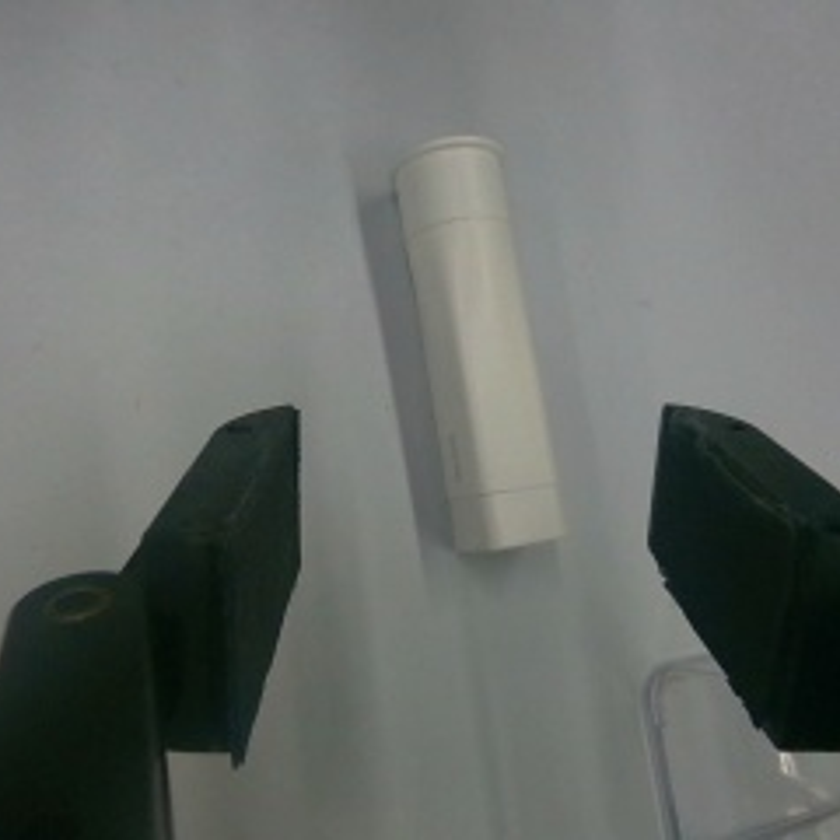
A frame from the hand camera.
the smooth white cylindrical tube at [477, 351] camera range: 16 centimeters
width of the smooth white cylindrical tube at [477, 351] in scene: 2 centimeters
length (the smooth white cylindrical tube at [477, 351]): 9 centimeters
